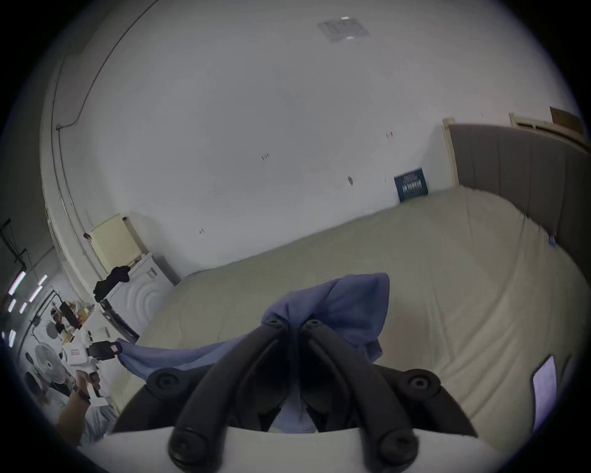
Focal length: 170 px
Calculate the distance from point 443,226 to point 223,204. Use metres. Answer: 1.063 metres
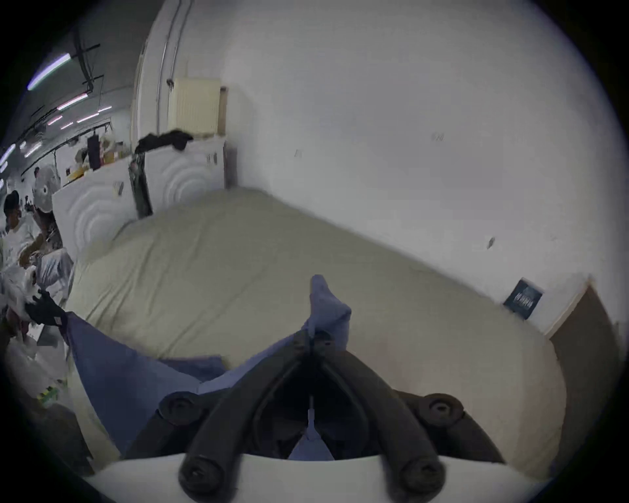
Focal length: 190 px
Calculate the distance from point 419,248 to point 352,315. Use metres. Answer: 0.471 metres
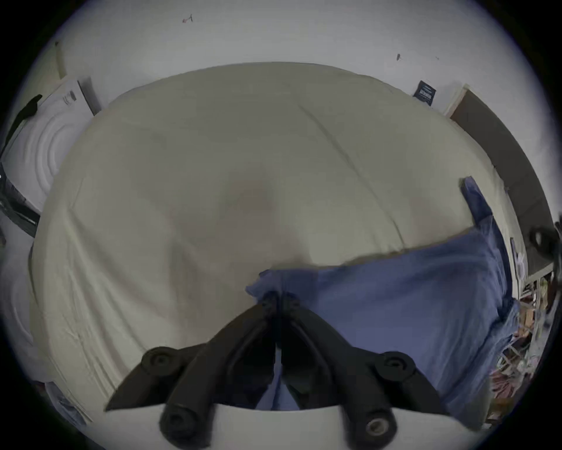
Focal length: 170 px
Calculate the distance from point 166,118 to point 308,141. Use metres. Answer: 0.255 metres
